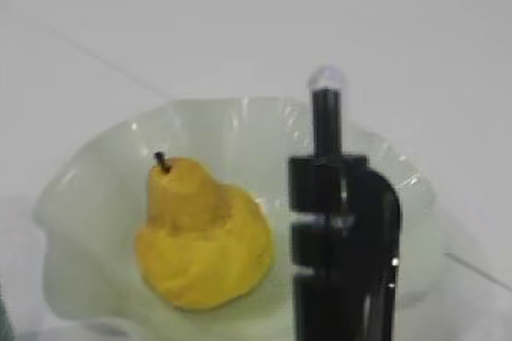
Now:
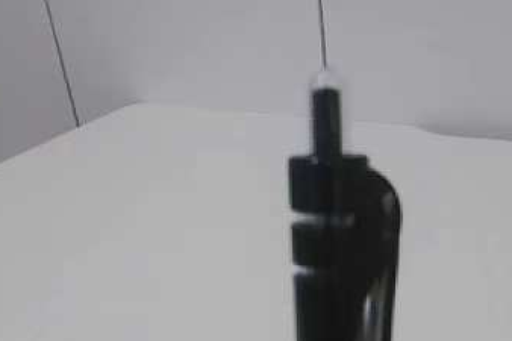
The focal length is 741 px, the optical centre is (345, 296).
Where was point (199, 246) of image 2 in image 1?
[417, 7]
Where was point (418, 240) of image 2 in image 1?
out of view
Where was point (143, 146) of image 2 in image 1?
out of view
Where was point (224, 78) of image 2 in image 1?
out of view
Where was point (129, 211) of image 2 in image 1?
out of view
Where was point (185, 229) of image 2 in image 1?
out of view
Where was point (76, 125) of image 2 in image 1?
out of view
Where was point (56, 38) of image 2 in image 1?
out of view
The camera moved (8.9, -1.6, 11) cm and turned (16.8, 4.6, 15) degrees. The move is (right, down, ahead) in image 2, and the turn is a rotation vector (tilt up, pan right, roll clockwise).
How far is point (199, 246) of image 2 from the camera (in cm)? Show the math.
Match in image 1: (417, 7)
Lens distortion: small
With the camera's turn undone = (417, 7) rotated by (-16.8, -4.6, -15) degrees = (310, 235)
Parallax in x = 310 − 199 = 111 px
Pixels from centre = 310 − 345 = -35 px
Depth = (focal length × move right − pixels from centre × move ahead) ÷ parallax = (741 × 8.9 − (-35) × 11) ÷ 111 = (6594.9 − (-385)) ÷ 111 = 6979.9 ÷ 111 = 62.9 cm
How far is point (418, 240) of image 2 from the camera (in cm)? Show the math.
Match in image 1: out of view, so can't triangulate
Depth by eye ≈ 61.7 cm
